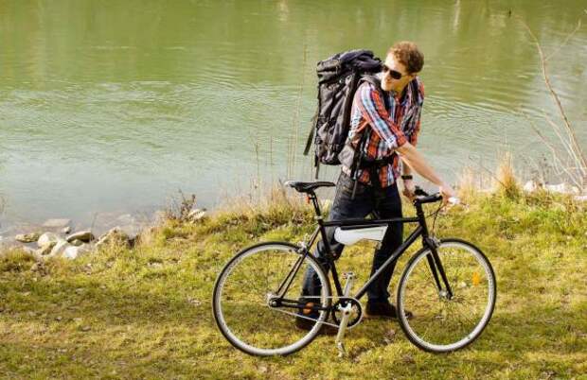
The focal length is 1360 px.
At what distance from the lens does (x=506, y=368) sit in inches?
282

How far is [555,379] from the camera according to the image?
22.9 feet

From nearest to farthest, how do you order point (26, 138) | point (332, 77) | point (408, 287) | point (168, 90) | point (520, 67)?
point (332, 77), point (408, 287), point (26, 138), point (168, 90), point (520, 67)

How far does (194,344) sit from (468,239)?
3.62 metres

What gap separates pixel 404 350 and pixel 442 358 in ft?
0.76

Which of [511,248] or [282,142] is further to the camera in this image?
[282,142]

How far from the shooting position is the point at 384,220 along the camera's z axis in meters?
6.94

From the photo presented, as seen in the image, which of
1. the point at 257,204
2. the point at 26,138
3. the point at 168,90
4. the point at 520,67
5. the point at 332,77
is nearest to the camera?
the point at 332,77

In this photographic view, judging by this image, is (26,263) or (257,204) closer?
(26,263)

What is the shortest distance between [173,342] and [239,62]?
930 inches

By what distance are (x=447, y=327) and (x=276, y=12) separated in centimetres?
3644

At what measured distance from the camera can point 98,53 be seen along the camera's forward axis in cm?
3148

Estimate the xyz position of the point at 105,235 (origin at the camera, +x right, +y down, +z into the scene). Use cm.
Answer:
(-175, 43, 1265)

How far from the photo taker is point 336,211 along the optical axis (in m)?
7.11

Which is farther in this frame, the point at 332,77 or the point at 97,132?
the point at 97,132

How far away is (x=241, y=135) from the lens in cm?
2078

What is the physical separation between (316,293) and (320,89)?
3.60 feet

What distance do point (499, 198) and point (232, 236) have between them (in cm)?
246

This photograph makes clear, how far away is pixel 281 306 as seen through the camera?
716 centimetres

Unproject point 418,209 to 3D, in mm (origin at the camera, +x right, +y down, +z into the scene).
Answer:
(647, 100, 7020)

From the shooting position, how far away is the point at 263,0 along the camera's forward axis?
4809cm

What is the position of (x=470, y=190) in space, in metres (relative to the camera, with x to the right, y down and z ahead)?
(1.61, 0.00, 12.40)

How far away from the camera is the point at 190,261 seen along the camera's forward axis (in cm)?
989
